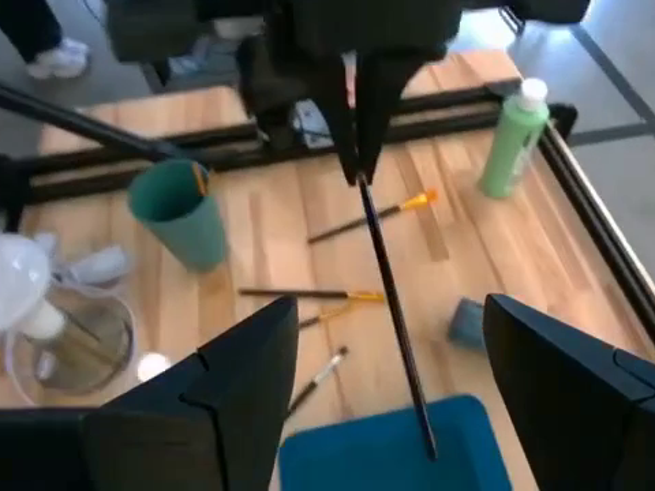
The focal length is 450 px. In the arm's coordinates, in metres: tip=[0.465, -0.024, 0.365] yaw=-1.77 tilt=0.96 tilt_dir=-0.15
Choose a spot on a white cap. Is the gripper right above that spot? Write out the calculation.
White cap: pixel (532, 89)
Where the gripper would land: (396, 485)
Offset right in the image ≈ 0.159 m
Offset up in the image ≈ 0.355 m
Image right, in the arm's axes = (cos(yaw), sin(yaw)) = (cos(-1.77), sin(-1.77)) = (-0.198, -0.980)
Image up, in the arm's axes = (-sin(yaw), cos(yaw)) = (0.980, -0.198)
Move = offset right × image right + offset up × image up = 0.159 × (-0.198, -0.980) + 0.355 × (0.980, -0.198) = (0.316, -0.226) m
Target = tip + move = (0.465, -0.024) + (0.316, -0.226) = (0.781, -0.250) m
Distance to move = √(0.316² + (-0.226)²) = 0.388 m
Lined up (within 0.02 m)? 0.388 ≥ 0.02, so no
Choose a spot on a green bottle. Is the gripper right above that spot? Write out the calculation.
Green bottle: pixel (523, 117)
Where the gripper would land: (396, 485)
Offset right in the image ≈ 0.151 m
Offset up in the image ≈ 0.342 m
Image right, in the arm's axes = (cos(yaw), sin(yaw)) = (cos(-1.77), sin(-1.77)) = (-0.198, -0.980)
Image up, in the arm's axes = (-sin(yaw), cos(yaw)) = (0.980, -0.198)
Move = offset right × image right + offset up × image up = 0.151 × (-0.198, -0.980) + 0.342 × (0.980, -0.198) = (0.305, -0.216) m
Target = tip + move = (0.465, -0.024) + (0.305, -0.216) = (0.770, -0.240) m
Distance to move = √(0.305² + (-0.216)²) = 0.374 m
Lined up (within 0.02 m)? 0.374 ≥ 0.02, so no
